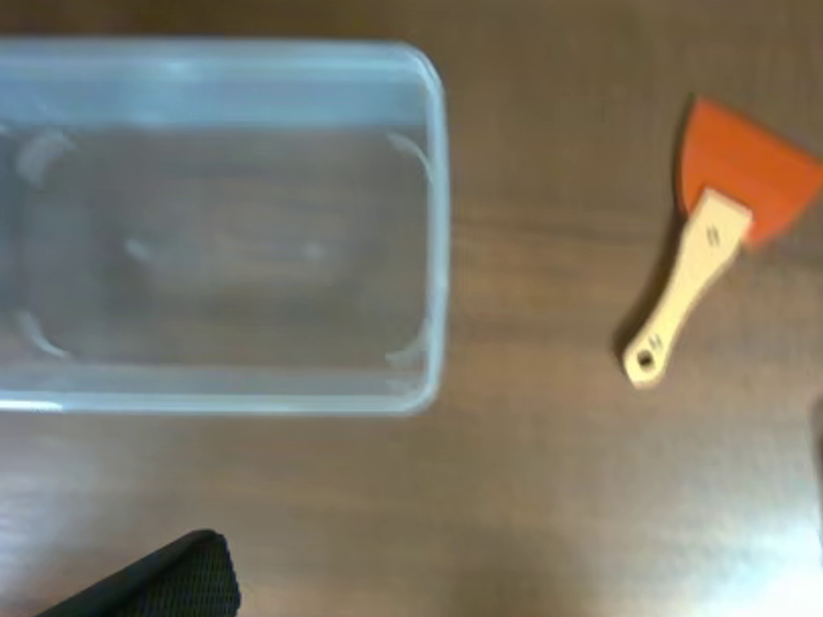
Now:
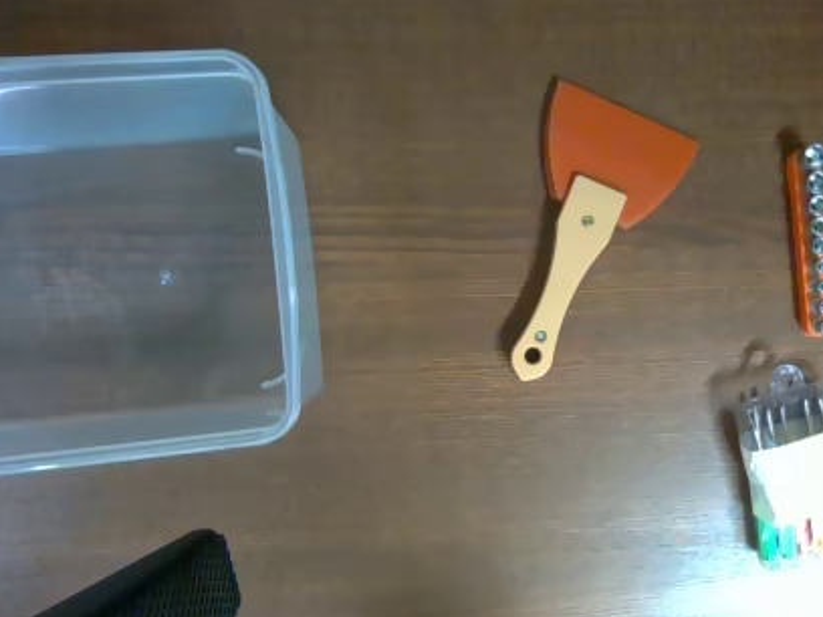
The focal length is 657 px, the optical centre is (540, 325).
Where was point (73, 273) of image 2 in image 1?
[234, 237]
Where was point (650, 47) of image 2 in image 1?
[791, 72]
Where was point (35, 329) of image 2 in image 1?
[195, 285]
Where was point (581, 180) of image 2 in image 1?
[710, 195]
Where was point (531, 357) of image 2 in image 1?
[643, 362]
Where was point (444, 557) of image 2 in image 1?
[538, 542]
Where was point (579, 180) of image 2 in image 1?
[708, 195]
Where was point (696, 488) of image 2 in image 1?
[789, 509]
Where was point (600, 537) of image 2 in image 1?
[689, 543]
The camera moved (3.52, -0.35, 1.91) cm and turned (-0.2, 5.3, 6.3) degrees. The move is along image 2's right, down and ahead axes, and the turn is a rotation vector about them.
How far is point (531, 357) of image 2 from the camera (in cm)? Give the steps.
In image 1: (643, 362)
Lens distortion: small
With the camera's turn undone = (643, 362) rotated by (0.2, -5.3, -6.3) degrees = (585, 351)
Disparity in x = 585 - 531 = 54 px
Pixels from centre = 585 - 540 = 45 px
Depth = (focal length · move right - pixels from centre · move ahead) / disparity = (657 · 3.52 - 45 · 1.91) / 54 = (2312.64 - 85.95) / 54 = 2226.69 / 54 = 41.2 cm
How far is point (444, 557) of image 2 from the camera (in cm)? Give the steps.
In image 1: (538, 542)
Lens distortion: small
With the camera's turn undone = (538, 542) rotated by (0.2, -5.3, -6.3) degrees = (501, 542)
Disparity in x = 501 - 444 = 57 px
Pixels from centre = 501 - 540 = -39 px
Depth = (focal length · move right - pixels from centre · move ahead) / disparity = (657 · 3.52 - (-39) · 1.91) / 57 = (2312.64 - (-74.49)) / 57 = 2387.13 / 57 = 41.9 cm
